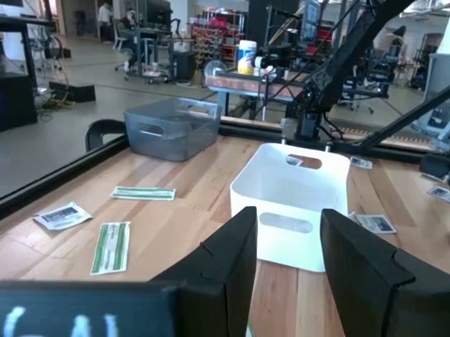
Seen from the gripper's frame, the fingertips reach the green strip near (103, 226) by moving 9 inches to the left, 5 inches down and 9 inches forward.
